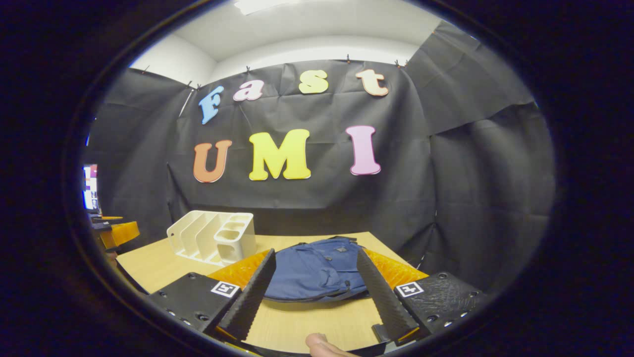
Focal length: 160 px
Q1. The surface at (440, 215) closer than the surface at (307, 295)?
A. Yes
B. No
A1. B. No

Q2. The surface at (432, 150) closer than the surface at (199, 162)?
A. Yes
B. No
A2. A. Yes

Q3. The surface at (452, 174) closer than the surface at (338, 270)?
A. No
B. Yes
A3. A. No

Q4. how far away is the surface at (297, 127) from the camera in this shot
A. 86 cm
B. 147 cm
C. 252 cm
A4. A. 86 cm

